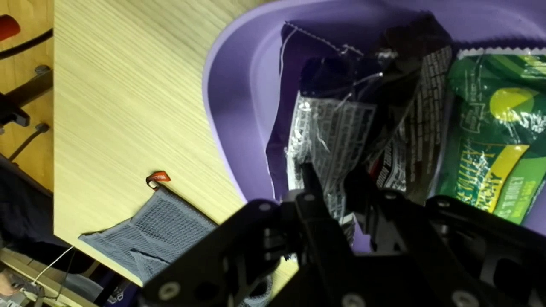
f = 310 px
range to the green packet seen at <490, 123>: 127 mm
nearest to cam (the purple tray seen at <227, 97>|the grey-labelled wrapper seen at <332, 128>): the grey-labelled wrapper
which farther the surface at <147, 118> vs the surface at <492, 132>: the surface at <147, 118>
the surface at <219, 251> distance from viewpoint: 94 mm
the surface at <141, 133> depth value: 270 mm
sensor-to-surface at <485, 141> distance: 131 mm
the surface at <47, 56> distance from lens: 1474 mm
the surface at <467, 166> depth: 142 mm
